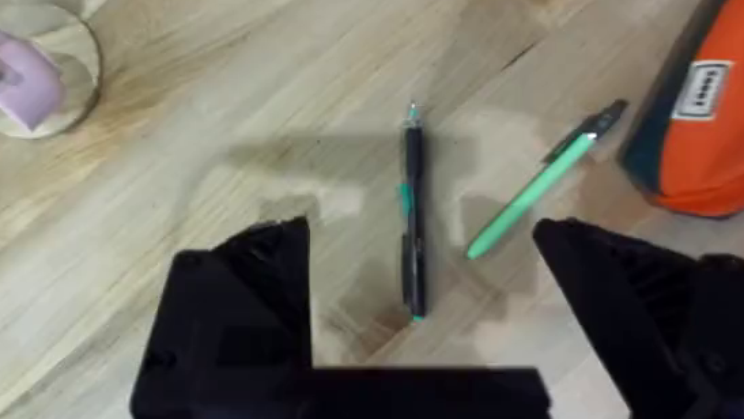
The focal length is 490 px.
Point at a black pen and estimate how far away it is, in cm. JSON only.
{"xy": [414, 133], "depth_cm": 33.8}
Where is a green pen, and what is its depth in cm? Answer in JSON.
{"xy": [574, 147], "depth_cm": 33.0}
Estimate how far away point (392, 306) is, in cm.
34.1
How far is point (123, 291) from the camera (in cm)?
35.4
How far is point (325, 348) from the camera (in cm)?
34.2
